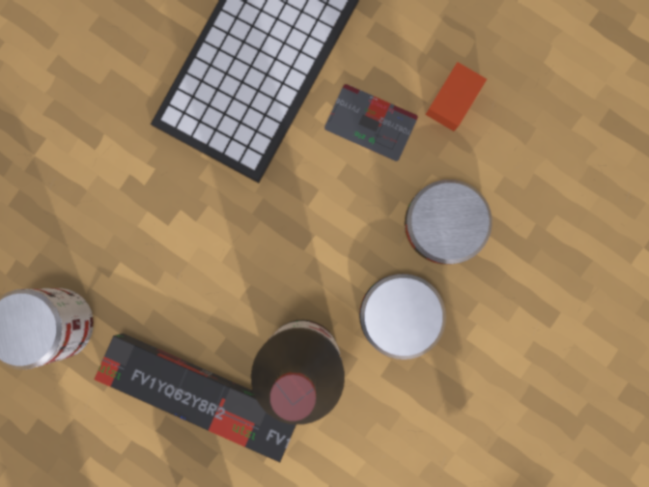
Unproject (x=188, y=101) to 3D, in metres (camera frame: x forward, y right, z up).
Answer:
(0.815, -0.142, 0.148)

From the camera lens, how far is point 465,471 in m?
0.812

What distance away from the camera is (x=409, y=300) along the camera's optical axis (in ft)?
2.578

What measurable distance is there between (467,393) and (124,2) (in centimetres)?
55.1

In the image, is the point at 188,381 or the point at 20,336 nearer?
the point at 20,336

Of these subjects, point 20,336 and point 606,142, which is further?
point 606,142

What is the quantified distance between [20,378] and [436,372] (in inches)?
17.14

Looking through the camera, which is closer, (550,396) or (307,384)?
(307,384)

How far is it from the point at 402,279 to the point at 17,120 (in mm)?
442

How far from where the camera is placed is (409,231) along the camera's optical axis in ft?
2.601

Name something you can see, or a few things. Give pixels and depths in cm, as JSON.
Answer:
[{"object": "box", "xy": [192, 395], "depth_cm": 77.3}, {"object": "card", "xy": [371, 122], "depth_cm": 82.9}, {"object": "can", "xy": [37, 327], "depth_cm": 70.8}, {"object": "block", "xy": [456, 97], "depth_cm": 80.3}]

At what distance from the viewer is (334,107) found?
83.0cm

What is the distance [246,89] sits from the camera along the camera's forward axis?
32.05 inches

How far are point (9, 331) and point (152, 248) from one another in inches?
6.85

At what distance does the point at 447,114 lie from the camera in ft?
2.631

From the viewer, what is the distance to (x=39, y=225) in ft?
2.698

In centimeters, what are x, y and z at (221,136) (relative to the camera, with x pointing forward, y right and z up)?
(81.1, -10.7, 11.1)

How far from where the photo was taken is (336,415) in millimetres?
814
